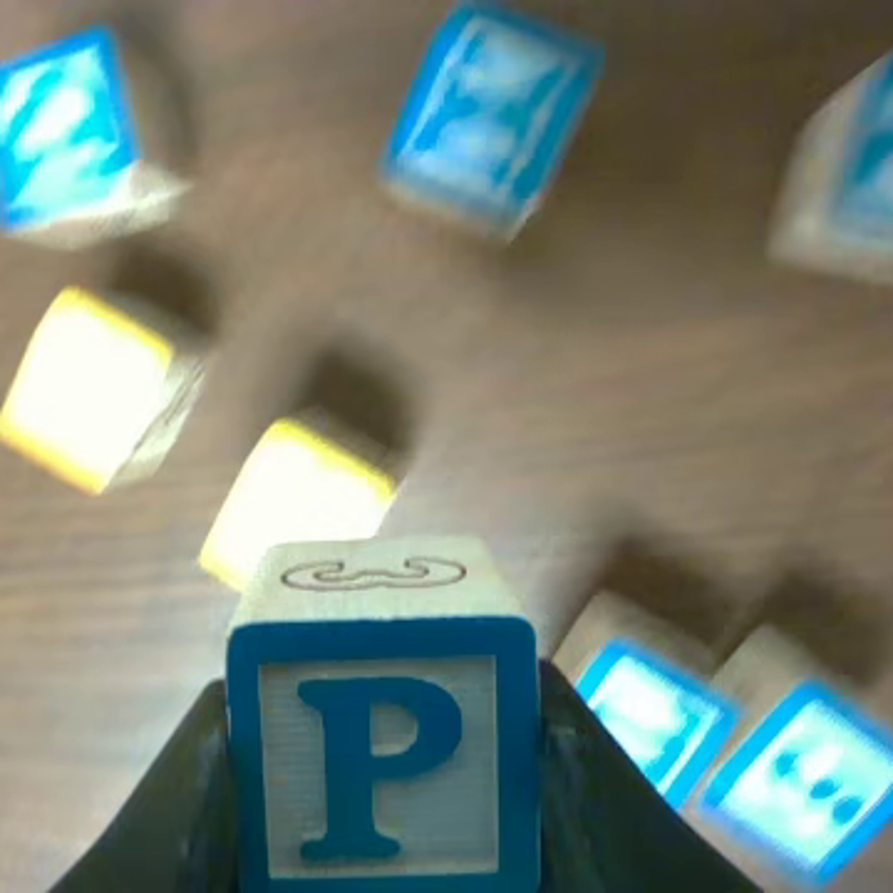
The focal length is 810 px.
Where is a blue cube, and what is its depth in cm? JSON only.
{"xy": [507, 75], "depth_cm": 15.2}
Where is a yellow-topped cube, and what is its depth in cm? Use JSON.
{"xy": [105, 385], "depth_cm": 17.7}
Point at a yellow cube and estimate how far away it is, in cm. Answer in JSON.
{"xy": [308, 494], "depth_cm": 17.1}
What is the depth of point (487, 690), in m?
0.08
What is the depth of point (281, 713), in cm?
7.6
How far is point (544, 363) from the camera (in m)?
0.19
